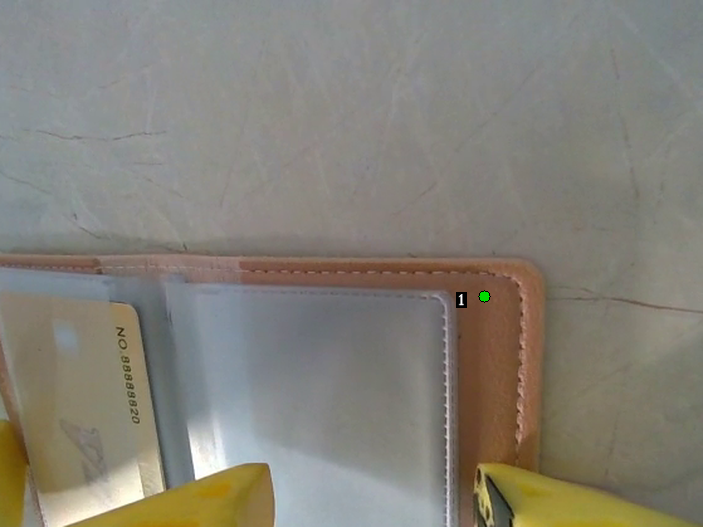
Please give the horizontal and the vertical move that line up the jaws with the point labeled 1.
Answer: right 2.0 centimeters and up 3.5 centimeters
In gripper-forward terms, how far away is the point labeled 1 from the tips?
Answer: roughly 1.1 centimeters
